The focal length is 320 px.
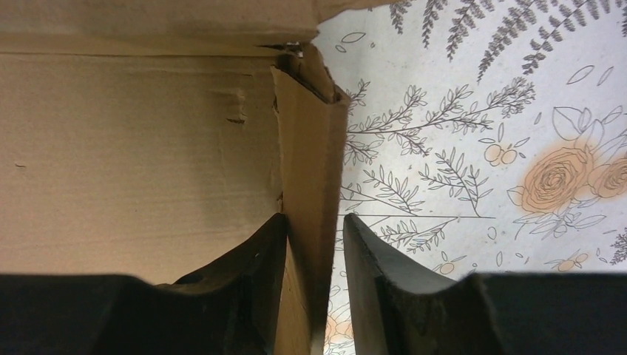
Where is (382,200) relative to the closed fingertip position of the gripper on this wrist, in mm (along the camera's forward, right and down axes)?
(12, 34, -9)

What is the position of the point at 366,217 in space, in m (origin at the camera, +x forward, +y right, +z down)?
(0.165, 0.026, 0.019)

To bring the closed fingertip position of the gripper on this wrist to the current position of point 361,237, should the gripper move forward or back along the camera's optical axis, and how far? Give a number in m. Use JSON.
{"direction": "back", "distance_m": 0.040}

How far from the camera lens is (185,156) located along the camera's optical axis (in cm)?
13.3

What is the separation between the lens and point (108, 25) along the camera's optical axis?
100 millimetres

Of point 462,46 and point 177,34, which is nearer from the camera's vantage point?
point 177,34

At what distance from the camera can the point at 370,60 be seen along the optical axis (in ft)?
0.416

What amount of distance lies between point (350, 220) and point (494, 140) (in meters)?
0.082

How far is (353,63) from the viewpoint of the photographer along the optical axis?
0.415 ft

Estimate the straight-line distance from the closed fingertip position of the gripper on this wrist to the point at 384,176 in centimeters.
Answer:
4.0

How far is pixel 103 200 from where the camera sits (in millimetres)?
136

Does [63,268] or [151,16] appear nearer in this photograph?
[151,16]

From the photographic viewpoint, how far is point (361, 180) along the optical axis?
15.3 centimetres

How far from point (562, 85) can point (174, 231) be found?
0.193m

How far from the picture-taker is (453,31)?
12.6 cm

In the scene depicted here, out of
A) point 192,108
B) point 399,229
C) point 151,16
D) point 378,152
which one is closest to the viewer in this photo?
point 151,16

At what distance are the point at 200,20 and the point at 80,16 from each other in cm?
3.6

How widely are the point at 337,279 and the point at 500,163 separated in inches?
4.23

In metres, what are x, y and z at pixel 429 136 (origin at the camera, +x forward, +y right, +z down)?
(0.148, 0.052, -0.021)

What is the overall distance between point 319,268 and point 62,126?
4.29 inches

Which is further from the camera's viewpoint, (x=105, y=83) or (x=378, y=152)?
(x=378, y=152)

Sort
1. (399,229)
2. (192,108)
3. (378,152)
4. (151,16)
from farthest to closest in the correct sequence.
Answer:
(399,229) → (378,152) → (192,108) → (151,16)

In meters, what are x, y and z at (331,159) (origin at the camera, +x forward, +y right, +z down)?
(0.099, 0.005, -0.007)

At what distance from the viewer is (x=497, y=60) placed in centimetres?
13.5

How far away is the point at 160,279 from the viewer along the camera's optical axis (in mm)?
163

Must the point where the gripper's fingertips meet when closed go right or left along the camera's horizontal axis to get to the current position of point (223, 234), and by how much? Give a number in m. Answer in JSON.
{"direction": "left", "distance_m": 0.044}

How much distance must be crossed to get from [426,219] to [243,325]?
0.126 metres
